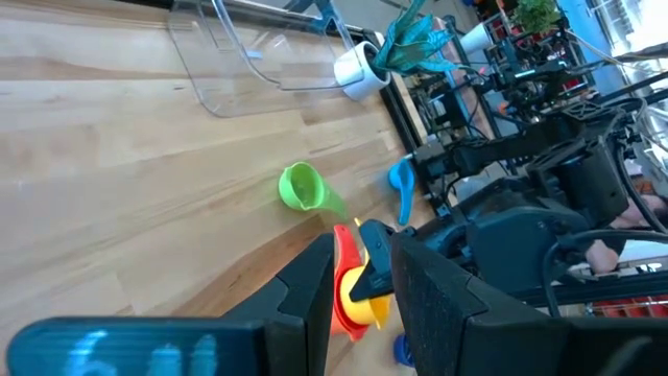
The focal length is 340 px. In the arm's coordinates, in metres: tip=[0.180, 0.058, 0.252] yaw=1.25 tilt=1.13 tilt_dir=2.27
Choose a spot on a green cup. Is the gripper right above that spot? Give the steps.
Green cup: pixel (307, 193)
Where the gripper would land: (101, 330)
Offset right in the picture ≈ 0.198 m
Offset up in the picture ≈ 0.203 m
Picture right, in the arm's axes = (cos(yaw), sin(yaw)) = (cos(1.25), sin(1.25)) = (0.315, 0.949)
Picture up, in the arm's axes = (-sin(yaw), cos(yaw)) = (-0.949, 0.315)
Move = offset right · picture right + offset up · picture up = 0.198 · (0.315, 0.949) + 0.203 · (-0.949, 0.315) = (-0.130, 0.252) m
New position = tip + move = (0.180, 0.058) + (-0.130, 0.252) = (0.050, 0.310) m
Length of the move = √((-0.130)² + 0.252²) = 0.284 m
Lined up (within 0.02 m)? 0.284 ≥ 0.02, so no
